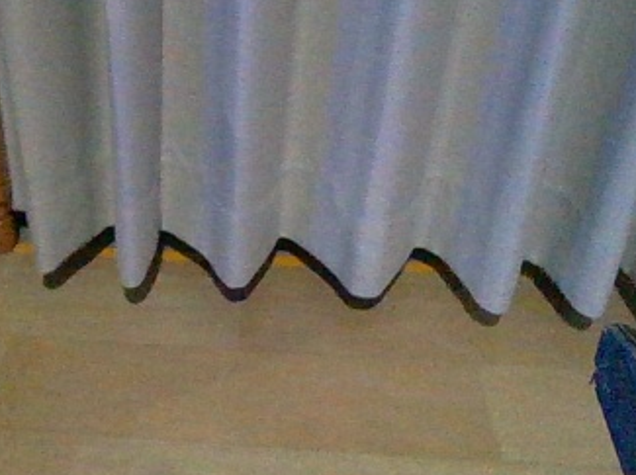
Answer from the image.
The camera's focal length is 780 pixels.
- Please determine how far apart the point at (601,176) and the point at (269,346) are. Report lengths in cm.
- roughly 40.4 cm
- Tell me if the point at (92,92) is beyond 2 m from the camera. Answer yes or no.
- no
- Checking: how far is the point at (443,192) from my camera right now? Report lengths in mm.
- roughly 891 mm
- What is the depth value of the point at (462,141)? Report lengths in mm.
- roughly 848 mm
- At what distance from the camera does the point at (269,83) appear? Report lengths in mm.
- roughly 781 mm
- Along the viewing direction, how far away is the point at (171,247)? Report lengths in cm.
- roughly 99.8 cm
